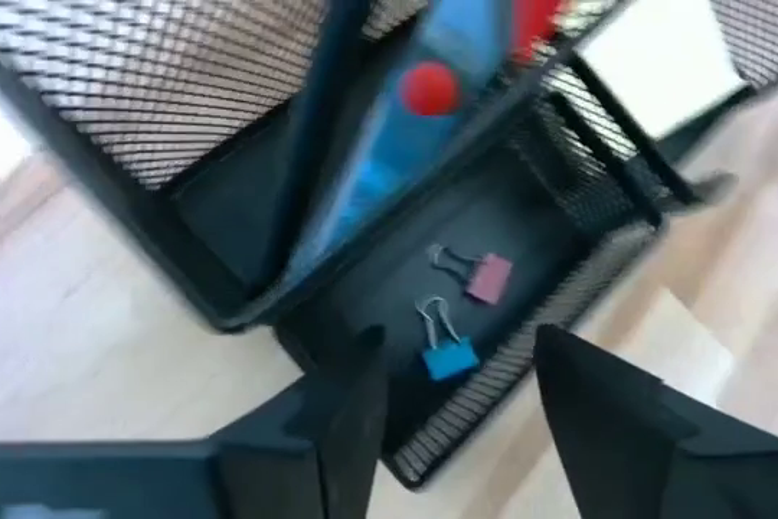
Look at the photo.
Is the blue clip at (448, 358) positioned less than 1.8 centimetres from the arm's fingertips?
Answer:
No
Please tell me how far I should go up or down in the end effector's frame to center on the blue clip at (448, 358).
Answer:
2.5 centimetres down
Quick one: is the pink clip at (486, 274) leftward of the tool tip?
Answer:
No
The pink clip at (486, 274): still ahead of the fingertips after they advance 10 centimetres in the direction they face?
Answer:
No
